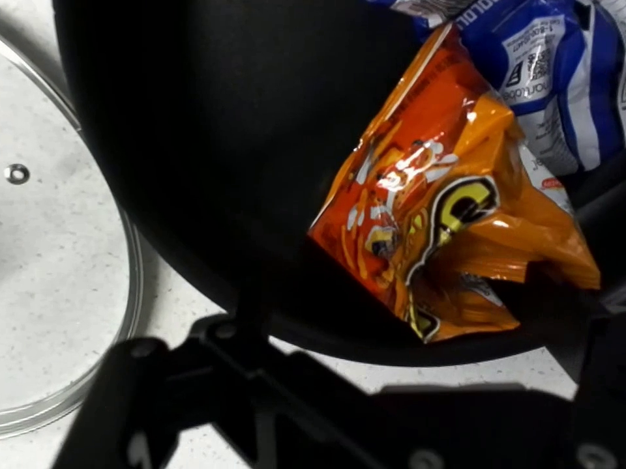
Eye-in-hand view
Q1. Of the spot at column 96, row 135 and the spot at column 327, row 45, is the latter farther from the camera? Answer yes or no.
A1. Yes.

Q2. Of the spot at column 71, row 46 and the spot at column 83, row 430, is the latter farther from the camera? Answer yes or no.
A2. No.

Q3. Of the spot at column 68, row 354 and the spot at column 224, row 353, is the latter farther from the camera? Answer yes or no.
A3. No.

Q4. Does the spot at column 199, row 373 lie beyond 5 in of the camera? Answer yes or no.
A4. No.

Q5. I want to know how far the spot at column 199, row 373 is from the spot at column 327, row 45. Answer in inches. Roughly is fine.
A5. Close to 6 in.

